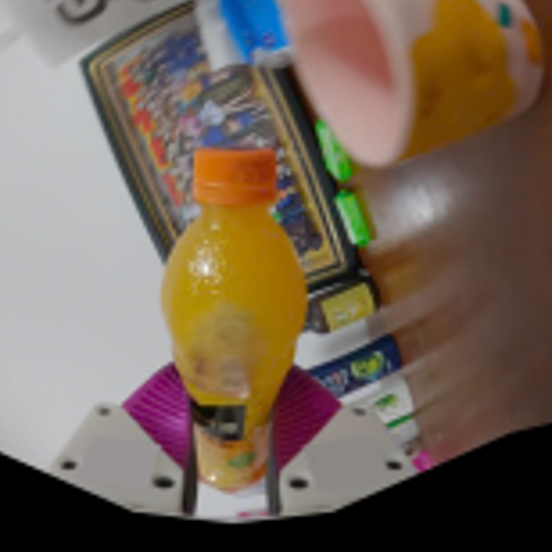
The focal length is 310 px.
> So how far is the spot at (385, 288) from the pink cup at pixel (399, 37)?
about 0.477 meters
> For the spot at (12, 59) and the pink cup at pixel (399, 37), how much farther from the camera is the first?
about 0.350 meters
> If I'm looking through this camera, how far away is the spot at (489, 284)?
about 0.204 meters
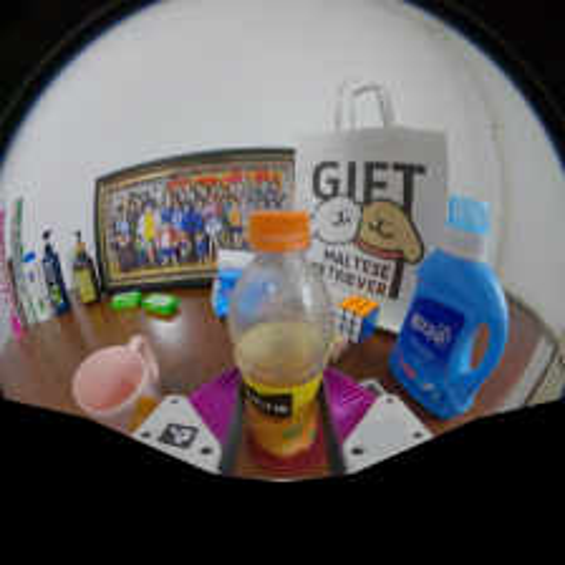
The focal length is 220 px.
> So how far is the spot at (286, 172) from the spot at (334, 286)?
about 0.336 meters
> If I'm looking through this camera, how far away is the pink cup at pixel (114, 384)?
about 0.163 meters
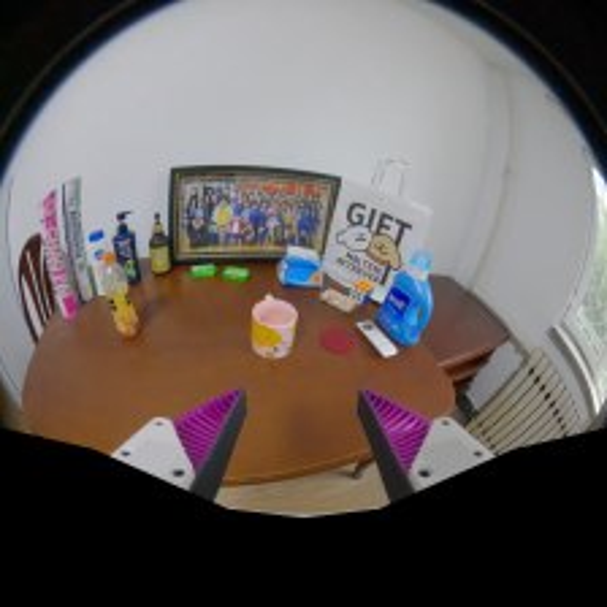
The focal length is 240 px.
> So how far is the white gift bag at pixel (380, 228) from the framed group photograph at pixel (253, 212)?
about 0.438 meters
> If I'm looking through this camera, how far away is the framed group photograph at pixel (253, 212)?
about 0.784 meters
